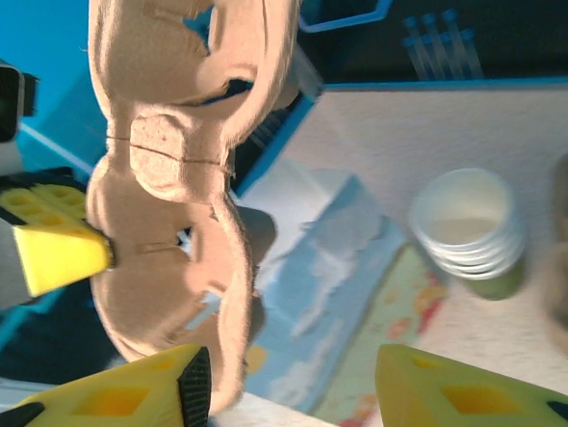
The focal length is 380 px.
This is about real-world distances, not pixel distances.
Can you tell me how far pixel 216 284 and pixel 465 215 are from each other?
0.920 ft

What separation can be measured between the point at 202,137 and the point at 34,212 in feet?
0.35

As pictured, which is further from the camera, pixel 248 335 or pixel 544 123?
pixel 544 123

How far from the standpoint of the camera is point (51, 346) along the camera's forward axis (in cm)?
76.3

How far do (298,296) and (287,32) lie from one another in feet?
0.84

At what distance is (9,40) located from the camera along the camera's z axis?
61.3 cm

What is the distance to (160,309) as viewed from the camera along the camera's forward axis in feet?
0.63

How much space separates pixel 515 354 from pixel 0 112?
19.78 inches

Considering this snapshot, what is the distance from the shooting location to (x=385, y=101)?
30.90 inches

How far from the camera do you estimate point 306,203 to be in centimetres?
37.5

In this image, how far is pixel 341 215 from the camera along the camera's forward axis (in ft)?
1.08

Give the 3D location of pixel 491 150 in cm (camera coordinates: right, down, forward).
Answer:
(31.6, -9.5, 57.0)

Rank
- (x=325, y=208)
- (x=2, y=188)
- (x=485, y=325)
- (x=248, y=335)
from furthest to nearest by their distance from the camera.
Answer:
(x=485, y=325) → (x=325, y=208) → (x=2, y=188) → (x=248, y=335)

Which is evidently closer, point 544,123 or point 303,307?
point 303,307

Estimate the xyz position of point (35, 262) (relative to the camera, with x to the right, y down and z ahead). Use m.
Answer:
(-0.111, 0.022, 0.167)

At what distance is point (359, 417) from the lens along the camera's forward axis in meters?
0.45

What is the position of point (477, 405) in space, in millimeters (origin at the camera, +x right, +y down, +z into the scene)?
(36, 36, 68)

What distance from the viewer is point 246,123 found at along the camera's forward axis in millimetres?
115

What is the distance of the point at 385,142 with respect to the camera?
71.9cm

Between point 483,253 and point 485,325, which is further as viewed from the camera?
point 485,325

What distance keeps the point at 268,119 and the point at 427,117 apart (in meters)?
0.41

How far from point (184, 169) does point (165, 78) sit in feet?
0.20

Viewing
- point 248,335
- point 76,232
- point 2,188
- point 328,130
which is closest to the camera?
point 248,335
